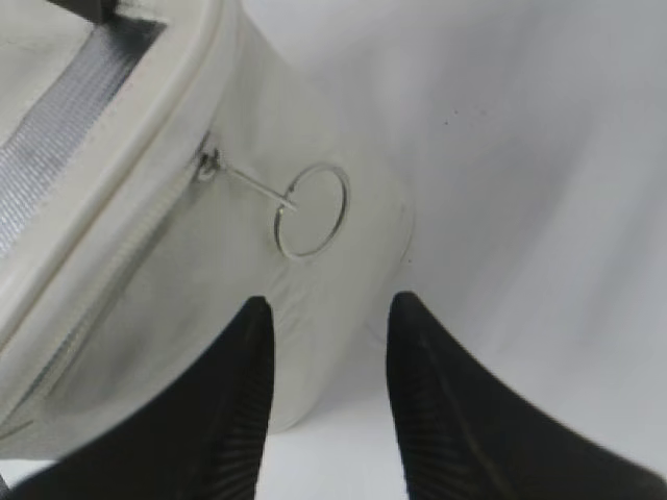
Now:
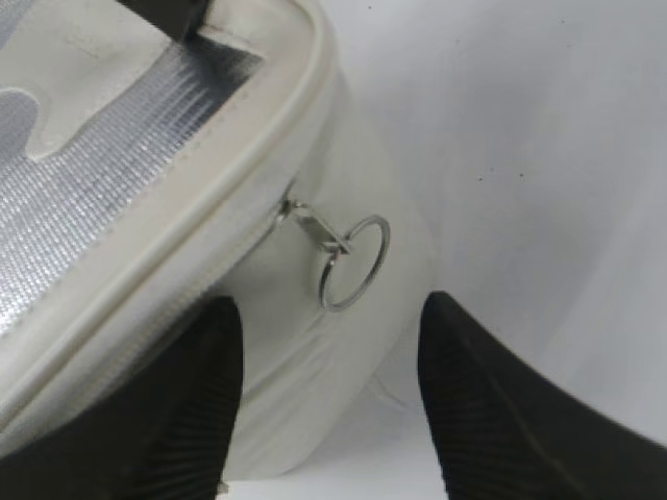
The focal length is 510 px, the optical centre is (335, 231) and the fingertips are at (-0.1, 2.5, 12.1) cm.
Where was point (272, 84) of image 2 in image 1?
[173, 45]
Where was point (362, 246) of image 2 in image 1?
[314, 195]
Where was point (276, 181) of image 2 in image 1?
[188, 136]
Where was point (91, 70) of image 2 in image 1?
[30, 64]
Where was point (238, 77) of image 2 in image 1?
[146, 46]
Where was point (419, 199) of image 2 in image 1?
[387, 149]
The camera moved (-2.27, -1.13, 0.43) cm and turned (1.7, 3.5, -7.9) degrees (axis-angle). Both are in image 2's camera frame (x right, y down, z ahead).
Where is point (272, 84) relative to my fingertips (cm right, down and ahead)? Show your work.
Same point in image 1: (173, 45)
Lens distortion: small
Without the rotation = (173, 45) rotated by (-1.7, -3.5, 7.9) degrees = (167, 36)
Shift in x = 167 - 272 = -105 px
Pixels from centre = 167 - 335 = -168 px
Depth = (focal length * move right - pixels from centre * move ahead) / shift = (510 * (-2.27) - (-168) * 0.43) / (-105) = (-1157.7 - (-72.24)) / (-105) = -1085.46 / (-105) = 10.3 cm
Right of the camera = (x - centre x) * depth / focal length = (272 - 335) * 10.3 / 510 = -1.3 cm
Down from the camera = (y - centre y) * depth / focal length = (84 - 231) * 10.3 / 510 = -3.0 cm
From the fingertips = (right, down, depth) - fingertips = (-1.3, -3.0, 10.3) - (-0.1, 2.5, 12.1) = (-1.2, -5.5, -1.8) cm
Between the fingers? no
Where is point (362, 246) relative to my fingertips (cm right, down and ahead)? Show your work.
Same point in image 1: (314, 195)
Lens distortion: small
Without the rotation = (314, 195) rotated by (-1.7, -3.5, 7.9) degrees = (287, 205)
Shift in x = 287 - 362 = -75 px
Pixels from centre = 287 - 335 = -48 px
Depth = (focal length * move right - pixels from centre * move ahead) / shift = (510 * (-2.27) - (-48) * 0.43) / (-75) = (-1157.7 - (-20.64)) / (-75) = -1137.06 / (-75) = 15.2 cm
Right of the camera = (x - centre x) * depth / focal length = (362 - 335) * 15.2 / 510 = 0.8 cm
Down from the camera = (y - centre y) * depth / focal length = (246 - 231) * 15.2 / 510 = 0.4 cm
From the fingertips = (right, down, depth) - fingertips = (0.8, 0.4, 15.2) - (-0.1, 2.5, 12.1) = (0.9, -2.1, 3.1) cm
Between the fingers? no
